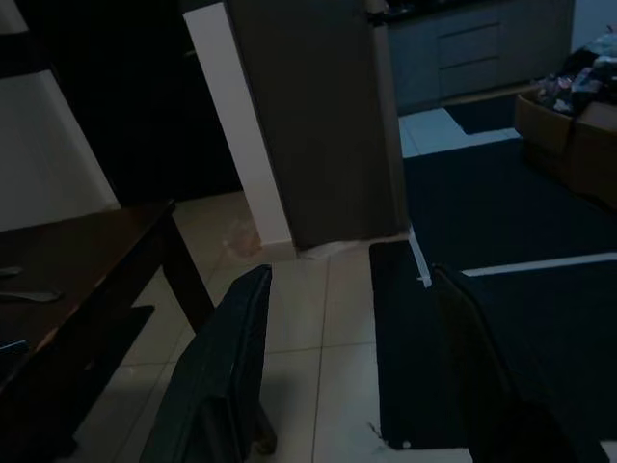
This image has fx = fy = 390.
How far off is the spot at (373, 25) from whoever took this picture?
47.3 inches
Is the spot at (449, 329) in front of the spot at (378, 266), as seen from the camera?
yes
Work out whether the spot at (374, 337) or the spot at (28, 309) is the more distant one.
the spot at (374, 337)
The spot at (374, 337) and the spot at (28, 309): distance?
34.9 inches
From the camera, how far is the spot at (381, 258)?
57.3 inches
Estimate how far from the lens the spot at (64, 351) is.
16.1 inches
